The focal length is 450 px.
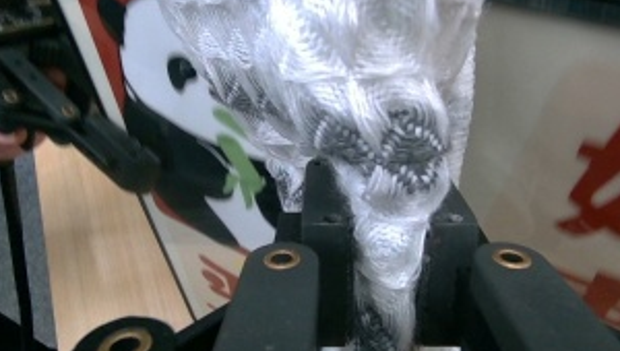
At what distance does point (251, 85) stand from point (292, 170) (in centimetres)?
2.1

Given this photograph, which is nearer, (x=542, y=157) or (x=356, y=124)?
(x=356, y=124)

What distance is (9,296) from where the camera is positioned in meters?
1.171

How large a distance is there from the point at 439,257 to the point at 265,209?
4.81 inches

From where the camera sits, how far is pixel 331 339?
81 mm

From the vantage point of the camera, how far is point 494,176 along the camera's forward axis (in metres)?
0.121

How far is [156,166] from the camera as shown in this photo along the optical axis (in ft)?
0.684

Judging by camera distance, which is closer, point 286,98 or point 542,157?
point 286,98

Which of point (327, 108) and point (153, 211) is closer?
point (327, 108)

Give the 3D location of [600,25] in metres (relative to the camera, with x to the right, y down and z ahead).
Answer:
(0.058, -0.030, 0.085)

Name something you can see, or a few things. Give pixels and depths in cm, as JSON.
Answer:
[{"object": "panda board", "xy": [610, 174], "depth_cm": 10.3}, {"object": "cloth", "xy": [342, 73], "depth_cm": 6.8}]

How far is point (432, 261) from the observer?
0.077m

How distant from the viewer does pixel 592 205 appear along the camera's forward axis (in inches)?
4.36

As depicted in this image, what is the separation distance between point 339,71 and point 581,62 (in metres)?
0.058

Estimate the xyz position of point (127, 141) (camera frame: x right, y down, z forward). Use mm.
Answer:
(-82, -15, 205)

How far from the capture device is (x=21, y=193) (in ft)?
4.368

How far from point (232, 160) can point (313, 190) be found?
0.102 m

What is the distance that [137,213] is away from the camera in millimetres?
433
